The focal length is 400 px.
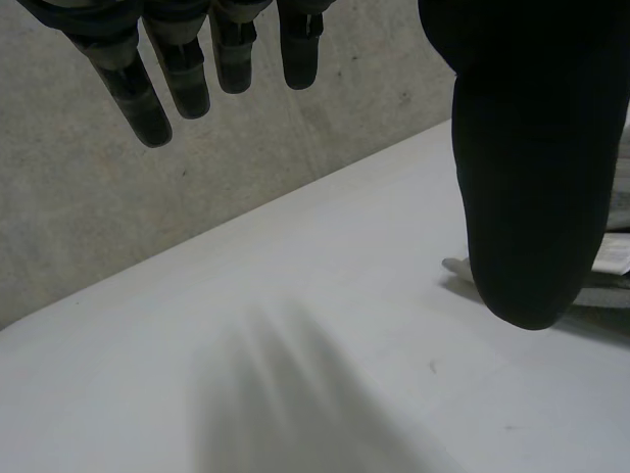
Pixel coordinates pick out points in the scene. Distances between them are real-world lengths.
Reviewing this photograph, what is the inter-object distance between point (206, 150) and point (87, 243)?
232mm

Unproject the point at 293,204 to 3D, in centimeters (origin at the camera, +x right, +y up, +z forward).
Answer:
(-3.3, 4.8, 61.5)

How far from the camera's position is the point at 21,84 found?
0.54m

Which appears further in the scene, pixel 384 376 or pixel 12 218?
pixel 12 218

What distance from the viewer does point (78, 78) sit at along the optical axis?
0.56 meters

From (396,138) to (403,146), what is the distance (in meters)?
0.06

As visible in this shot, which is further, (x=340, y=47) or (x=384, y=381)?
(x=340, y=47)

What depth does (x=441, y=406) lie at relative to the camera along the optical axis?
19.0cm

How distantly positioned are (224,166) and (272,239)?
219 mm

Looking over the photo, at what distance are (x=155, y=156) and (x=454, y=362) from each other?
552 millimetres

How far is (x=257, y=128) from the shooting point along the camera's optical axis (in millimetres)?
666

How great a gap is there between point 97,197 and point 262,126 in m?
0.28

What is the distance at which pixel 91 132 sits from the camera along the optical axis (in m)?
0.58

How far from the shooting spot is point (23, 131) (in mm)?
553

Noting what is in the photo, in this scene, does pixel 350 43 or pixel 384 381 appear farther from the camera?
pixel 350 43

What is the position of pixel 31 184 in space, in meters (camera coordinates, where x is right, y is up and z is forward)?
(-0.405, 0.074, 0.569)

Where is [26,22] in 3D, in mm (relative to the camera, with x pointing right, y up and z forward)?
(-379, 280, 527)

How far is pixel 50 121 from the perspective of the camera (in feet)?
1.84

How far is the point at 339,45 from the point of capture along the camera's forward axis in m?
0.68

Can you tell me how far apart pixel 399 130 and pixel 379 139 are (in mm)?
46

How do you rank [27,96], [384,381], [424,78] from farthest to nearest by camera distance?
[424,78] → [27,96] → [384,381]

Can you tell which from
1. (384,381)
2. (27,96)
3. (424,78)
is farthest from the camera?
(424,78)

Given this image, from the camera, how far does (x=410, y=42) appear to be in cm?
73.0
